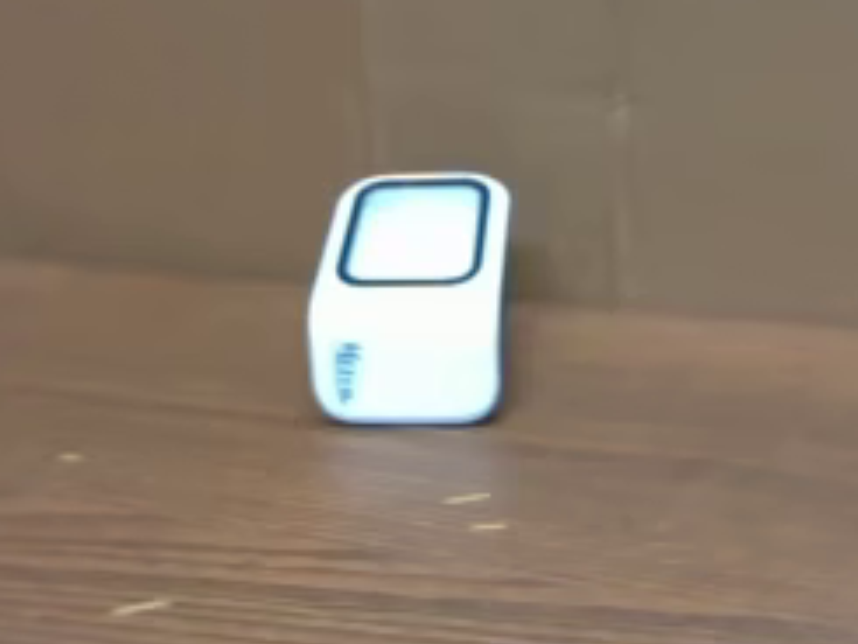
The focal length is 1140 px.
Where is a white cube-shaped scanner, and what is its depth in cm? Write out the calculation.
Pixel: (407, 292)
Endpoints: (313, 292), (502, 302)
Apparent size = √((502 − 313)² + (302 − 292)²) = 189 px
Real size ≈ 9.1 cm
Distance = focal length × real size ÷ apparent size = 1140 × 9.1 ÷ 189 = 54.9 cm
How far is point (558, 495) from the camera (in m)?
0.485
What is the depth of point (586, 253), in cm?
66.3
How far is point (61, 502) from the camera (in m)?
0.502
